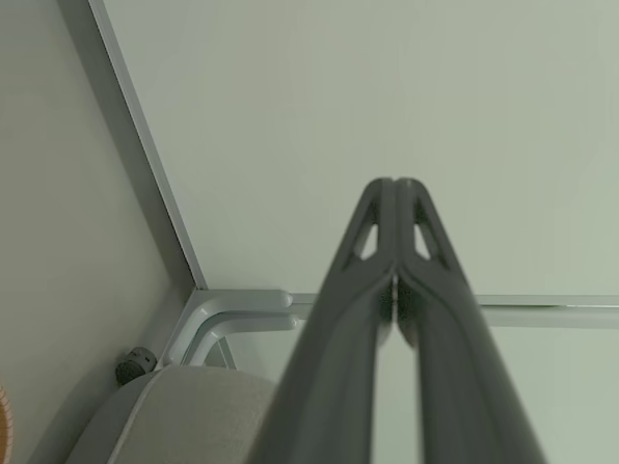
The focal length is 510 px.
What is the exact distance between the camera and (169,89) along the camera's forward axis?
734mm

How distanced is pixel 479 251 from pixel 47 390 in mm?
650

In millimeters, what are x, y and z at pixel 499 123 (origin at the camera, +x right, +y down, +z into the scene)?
(263, -150, 666)

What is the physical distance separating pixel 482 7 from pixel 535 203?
12.66 inches

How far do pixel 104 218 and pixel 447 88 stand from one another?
552 mm

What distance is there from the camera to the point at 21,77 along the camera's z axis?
652mm

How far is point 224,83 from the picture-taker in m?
0.71

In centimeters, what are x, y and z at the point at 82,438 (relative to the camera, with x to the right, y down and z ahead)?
(-29.4, 26.9, 74.3)

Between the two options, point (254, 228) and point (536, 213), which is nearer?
point (536, 213)

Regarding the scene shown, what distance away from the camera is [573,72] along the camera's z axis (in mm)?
597

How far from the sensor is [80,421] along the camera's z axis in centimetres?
80.3

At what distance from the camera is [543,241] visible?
788mm

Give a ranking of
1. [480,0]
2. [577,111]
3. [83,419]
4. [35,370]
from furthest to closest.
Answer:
1. [83,419]
2. [35,370]
3. [577,111]
4. [480,0]

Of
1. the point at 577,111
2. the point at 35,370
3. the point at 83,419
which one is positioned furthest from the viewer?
the point at 83,419

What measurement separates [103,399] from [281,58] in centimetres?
58.5

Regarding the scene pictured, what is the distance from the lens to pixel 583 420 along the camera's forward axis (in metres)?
1.08

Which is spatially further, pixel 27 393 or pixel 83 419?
pixel 83 419

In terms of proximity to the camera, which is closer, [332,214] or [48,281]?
[48,281]

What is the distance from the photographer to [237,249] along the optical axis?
926 millimetres

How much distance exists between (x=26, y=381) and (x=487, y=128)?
68.1cm

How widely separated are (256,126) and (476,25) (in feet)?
1.12

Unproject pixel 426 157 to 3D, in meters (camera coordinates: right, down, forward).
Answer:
(0.172, -0.110, 0.726)

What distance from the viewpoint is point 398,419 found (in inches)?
43.15
